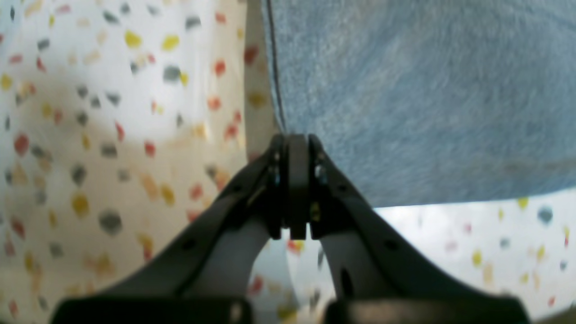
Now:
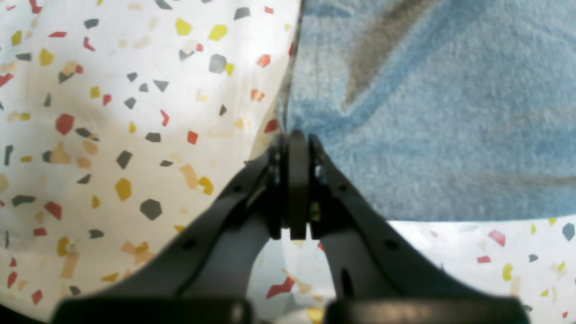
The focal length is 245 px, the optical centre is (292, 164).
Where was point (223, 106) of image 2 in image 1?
[180, 117]
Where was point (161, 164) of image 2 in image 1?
[119, 178]
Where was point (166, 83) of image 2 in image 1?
[119, 97]
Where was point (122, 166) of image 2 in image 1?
[78, 183]
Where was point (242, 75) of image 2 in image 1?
[198, 85]
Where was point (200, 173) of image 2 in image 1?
[160, 185]
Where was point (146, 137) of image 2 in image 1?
[102, 153]
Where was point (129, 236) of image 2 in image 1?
[91, 252]
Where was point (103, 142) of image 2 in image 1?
[57, 160]
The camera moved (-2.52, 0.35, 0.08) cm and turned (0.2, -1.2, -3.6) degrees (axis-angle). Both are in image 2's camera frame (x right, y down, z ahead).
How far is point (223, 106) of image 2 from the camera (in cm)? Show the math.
In image 1: (180, 117)
Lens distortion: small
Corrected for the turn = (180, 117) rotated by (-0.2, 1.2, 3.6) degrees = (189, 112)
Disparity in x = 189 − 223 = -34 px
Pixels from centre = 189 − 292 = -103 px
Depth = (focal length × move right − pixels from centre × move ahead) / disparity = (245 × (-2.52) − (-103) × 0.08) / (-34) = (-617.4 − (-8.24)) / (-34) = -609.16 / (-34) = 17.9 cm
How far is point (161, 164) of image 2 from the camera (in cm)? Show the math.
In image 1: (119, 178)
Lens distortion: small
Corrected for the turn = (119, 178) rotated by (-0.2, 1.2, 3.6) degrees = (126, 168)
Disparity in x = 126 − 161 = -35 px
Pixels from centre = 126 − 292 = -166 px
Depth = (focal length × move right − pixels from centre × move ahead) / disparity = (245 × (-2.52) − (-166) × 0.08) / (-35) = (-617.4 − (-13.28)) / (-35) = -604.12 / (-35) = 17.3 cm
